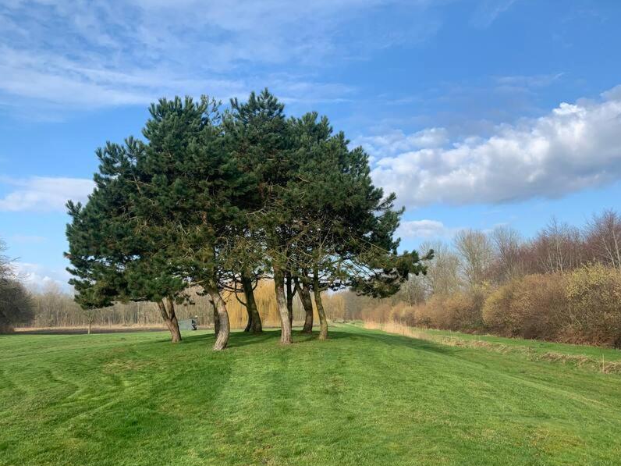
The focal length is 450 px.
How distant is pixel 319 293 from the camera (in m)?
21.1

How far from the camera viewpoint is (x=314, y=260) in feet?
61.5

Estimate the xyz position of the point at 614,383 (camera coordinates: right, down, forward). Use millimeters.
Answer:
(11224, 5562, 17265)

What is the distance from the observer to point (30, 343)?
31944 millimetres

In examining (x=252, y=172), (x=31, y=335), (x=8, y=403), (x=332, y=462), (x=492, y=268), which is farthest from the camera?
(x=492, y=268)

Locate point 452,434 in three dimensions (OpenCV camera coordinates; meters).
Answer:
(2.63, 3.72, 8.53)

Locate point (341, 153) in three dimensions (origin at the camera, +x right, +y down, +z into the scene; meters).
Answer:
(1.38, -3.60, 20.45)

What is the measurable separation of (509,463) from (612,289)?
92.8 feet

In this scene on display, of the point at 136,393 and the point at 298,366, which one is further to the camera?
the point at 298,366

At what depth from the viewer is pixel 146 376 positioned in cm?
1386

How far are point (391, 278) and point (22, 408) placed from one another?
1468 cm

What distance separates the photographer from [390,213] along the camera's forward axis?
20.0m

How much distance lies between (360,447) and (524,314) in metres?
36.0

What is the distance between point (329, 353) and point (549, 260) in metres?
45.3

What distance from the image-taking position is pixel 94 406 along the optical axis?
10.3 m

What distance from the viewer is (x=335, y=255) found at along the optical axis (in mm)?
19961

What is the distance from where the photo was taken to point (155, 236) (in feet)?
58.8

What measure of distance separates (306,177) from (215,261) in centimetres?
502

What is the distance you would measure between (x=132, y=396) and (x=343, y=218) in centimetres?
1114

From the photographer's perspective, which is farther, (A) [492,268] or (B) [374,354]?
(A) [492,268]

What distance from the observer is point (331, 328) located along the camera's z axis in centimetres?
4512

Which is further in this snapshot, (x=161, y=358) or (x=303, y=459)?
(x=161, y=358)

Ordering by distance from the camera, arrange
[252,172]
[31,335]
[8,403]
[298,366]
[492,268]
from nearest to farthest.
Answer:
[8,403], [298,366], [252,172], [31,335], [492,268]
